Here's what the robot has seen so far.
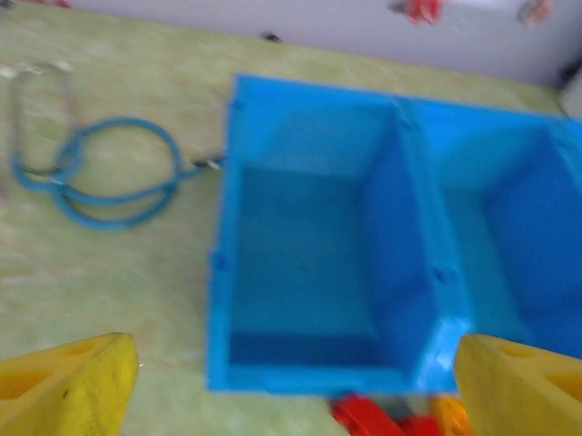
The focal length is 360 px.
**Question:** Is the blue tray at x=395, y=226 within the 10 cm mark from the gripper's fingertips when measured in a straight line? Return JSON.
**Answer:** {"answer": false}

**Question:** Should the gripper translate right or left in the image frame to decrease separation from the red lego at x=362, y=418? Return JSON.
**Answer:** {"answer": "right"}

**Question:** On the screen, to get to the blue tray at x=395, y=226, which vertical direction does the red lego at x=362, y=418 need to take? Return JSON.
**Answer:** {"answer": "up"}

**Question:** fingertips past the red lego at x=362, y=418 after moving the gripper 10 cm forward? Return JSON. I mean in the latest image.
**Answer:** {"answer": true}

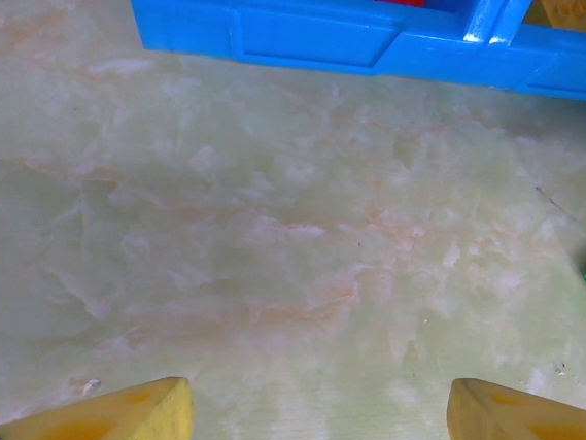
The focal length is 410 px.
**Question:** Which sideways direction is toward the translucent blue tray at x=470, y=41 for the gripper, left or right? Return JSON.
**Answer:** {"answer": "right"}

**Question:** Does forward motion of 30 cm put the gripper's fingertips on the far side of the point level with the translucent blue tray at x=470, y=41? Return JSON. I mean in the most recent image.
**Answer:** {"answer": true}

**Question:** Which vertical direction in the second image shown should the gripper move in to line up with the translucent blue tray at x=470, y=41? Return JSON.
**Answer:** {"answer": "up"}

